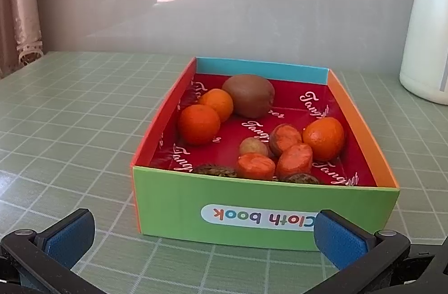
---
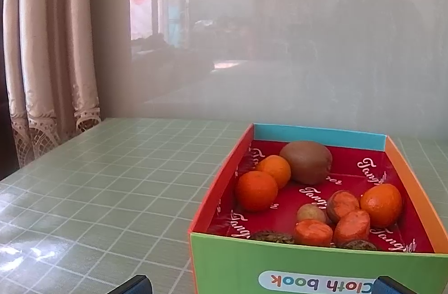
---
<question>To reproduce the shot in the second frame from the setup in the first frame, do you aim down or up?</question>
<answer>up</answer>
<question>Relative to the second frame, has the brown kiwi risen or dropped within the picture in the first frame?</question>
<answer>risen</answer>
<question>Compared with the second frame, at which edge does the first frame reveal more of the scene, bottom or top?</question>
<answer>bottom</answer>
